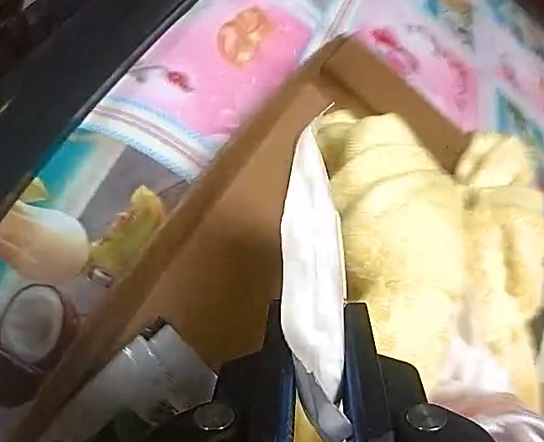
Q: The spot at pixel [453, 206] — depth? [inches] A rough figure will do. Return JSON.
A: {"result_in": 7}
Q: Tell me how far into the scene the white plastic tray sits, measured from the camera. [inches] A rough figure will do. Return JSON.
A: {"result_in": null}
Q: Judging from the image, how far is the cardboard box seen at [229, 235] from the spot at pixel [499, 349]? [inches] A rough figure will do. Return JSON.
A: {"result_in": 5}
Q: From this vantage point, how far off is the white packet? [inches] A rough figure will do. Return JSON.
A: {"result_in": 4}
